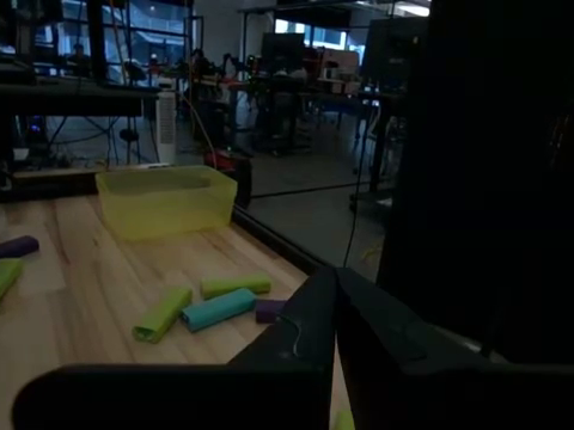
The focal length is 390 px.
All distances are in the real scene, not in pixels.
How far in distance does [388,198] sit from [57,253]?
3076 millimetres

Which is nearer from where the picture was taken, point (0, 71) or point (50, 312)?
point (50, 312)

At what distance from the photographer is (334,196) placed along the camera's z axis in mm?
3596

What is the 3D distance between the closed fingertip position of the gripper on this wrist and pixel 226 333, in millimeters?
282

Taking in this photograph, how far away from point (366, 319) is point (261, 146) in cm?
489.6

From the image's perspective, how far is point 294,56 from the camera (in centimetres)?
458.6

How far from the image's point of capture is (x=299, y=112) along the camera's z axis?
4814 millimetres

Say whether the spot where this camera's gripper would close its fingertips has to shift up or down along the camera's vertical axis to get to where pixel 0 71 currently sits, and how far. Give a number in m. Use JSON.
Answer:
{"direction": "up", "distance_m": 0.353}

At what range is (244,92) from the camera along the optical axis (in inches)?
191.09

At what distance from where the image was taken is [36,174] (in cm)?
70.8

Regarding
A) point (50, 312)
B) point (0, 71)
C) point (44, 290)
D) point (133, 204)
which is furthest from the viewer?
point (0, 71)

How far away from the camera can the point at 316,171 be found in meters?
4.382

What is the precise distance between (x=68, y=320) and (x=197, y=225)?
0.245 metres

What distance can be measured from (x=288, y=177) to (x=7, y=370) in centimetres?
378.5

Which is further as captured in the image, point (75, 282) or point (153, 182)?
point (153, 182)

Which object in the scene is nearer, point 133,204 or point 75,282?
point 75,282

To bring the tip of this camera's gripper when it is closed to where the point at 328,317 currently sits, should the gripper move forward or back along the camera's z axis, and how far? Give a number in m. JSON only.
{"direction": "back", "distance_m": 0.035}

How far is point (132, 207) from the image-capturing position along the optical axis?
1.692 feet

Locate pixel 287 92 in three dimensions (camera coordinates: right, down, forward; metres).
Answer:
(0.011, -1.469, 4.654)

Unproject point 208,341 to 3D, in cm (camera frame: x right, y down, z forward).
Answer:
(-7.1, 11.5, 35.4)

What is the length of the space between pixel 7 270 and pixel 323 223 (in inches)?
101.92

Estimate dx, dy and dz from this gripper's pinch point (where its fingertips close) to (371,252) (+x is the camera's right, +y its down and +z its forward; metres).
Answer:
(0.537, 0.226, 2.400)

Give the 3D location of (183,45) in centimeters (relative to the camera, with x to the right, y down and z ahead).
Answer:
(-116.4, -190.9, 439.5)

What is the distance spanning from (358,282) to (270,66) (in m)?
4.898

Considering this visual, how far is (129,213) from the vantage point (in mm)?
519

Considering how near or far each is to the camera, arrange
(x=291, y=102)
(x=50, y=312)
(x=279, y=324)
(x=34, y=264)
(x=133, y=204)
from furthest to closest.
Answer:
(x=291, y=102), (x=133, y=204), (x=34, y=264), (x=50, y=312), (x=279, y=324)

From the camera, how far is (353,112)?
15.293 ft
